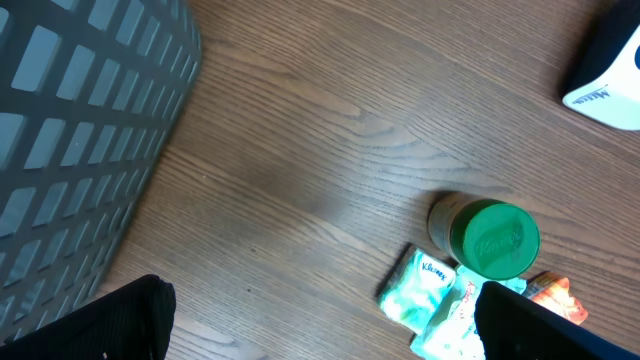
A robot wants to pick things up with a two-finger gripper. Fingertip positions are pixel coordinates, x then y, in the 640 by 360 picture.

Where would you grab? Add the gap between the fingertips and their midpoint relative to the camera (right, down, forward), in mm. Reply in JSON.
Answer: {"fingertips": [[461, 276], [502, 190]], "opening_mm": 87, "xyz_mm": [147, 48, 295]}

